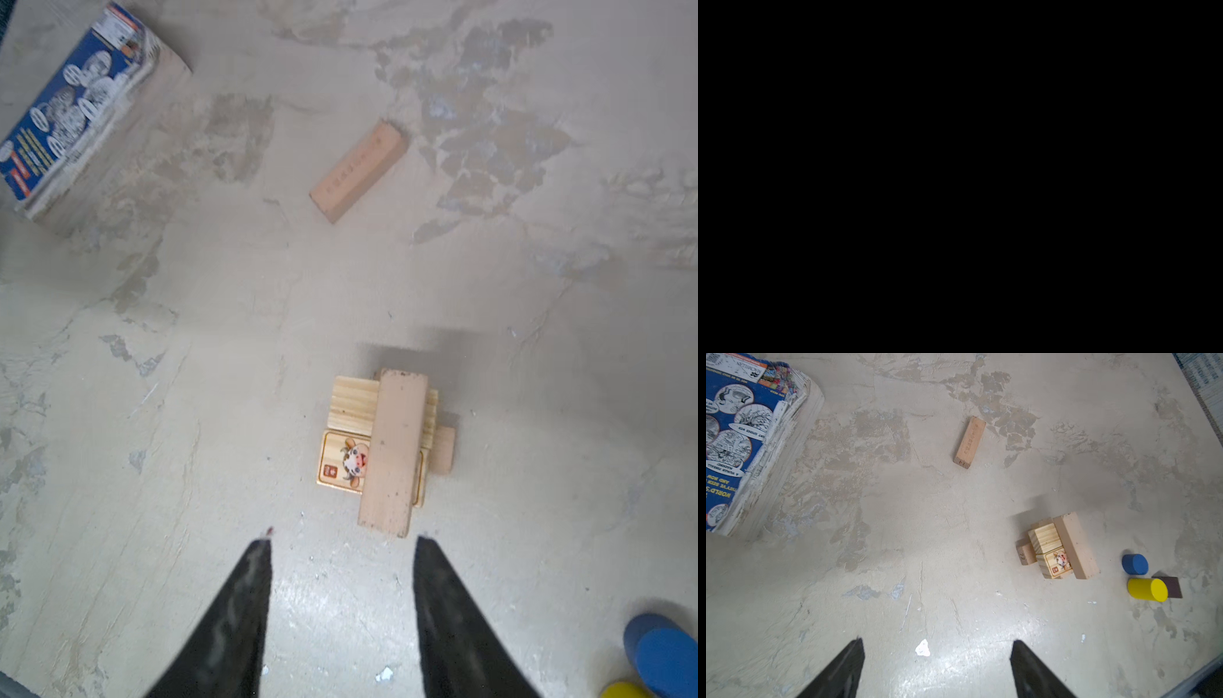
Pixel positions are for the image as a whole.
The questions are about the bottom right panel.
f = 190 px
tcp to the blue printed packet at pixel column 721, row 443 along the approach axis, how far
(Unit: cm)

Around 16.3 centimetres.

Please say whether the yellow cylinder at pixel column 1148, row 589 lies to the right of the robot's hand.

Yes.

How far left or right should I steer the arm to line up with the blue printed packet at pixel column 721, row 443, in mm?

229 millimetres to the left.

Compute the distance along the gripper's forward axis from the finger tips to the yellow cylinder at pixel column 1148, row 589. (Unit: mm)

Around 144 millimetres.

